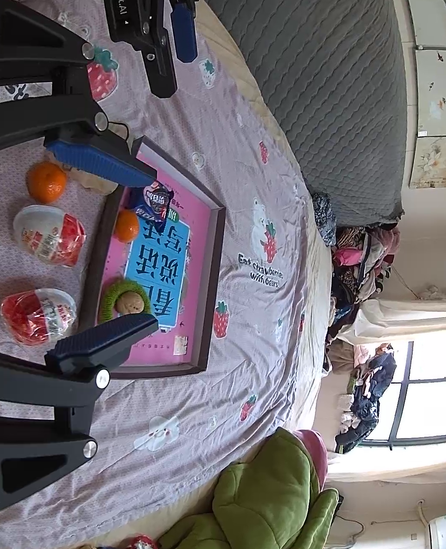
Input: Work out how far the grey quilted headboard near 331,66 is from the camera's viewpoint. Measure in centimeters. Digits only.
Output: 58.9
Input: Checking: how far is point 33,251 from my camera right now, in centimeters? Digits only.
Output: 17.4
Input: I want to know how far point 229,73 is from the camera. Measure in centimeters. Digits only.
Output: 50.7
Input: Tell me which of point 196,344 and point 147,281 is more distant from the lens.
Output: point 196,344
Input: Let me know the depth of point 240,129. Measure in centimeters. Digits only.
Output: 56.6
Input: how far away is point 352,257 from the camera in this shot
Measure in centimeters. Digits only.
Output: 176.1
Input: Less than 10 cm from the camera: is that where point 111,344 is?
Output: Yes
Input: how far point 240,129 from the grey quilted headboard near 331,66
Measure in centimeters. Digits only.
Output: 46.2
